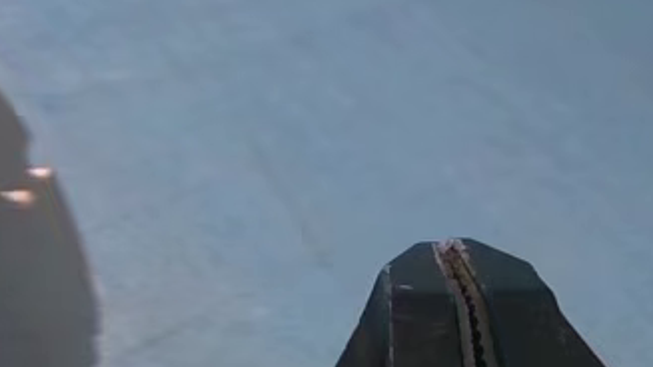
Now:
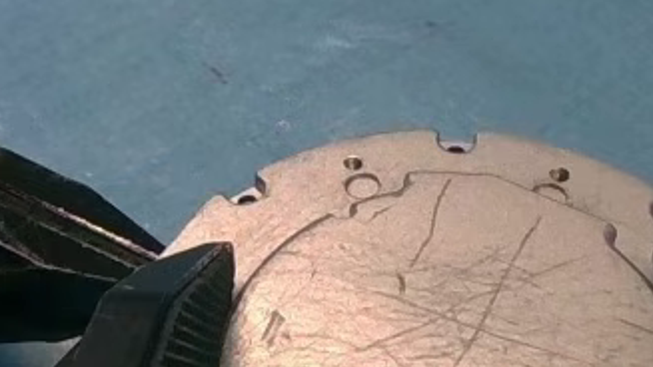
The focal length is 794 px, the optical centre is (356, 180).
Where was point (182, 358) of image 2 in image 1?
on the gripper
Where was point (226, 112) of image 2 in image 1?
out of view
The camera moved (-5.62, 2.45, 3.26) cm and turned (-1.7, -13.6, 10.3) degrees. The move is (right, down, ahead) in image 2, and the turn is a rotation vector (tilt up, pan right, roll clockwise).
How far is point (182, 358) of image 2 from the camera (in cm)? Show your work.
Match in image 1: it moves with the camera, so can't triangulate
Depth by eye ≈ 8.1 cm
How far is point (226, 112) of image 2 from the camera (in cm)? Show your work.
Match in image 1: out of view, so can't triangulate
Depth by eye ≈ 19.2 cm
